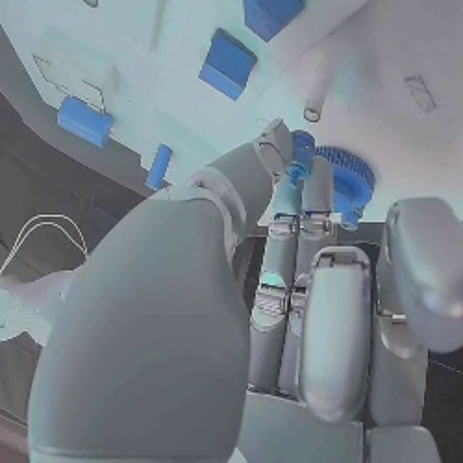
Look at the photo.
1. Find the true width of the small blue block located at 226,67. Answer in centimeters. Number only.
2
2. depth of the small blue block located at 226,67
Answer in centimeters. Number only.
10
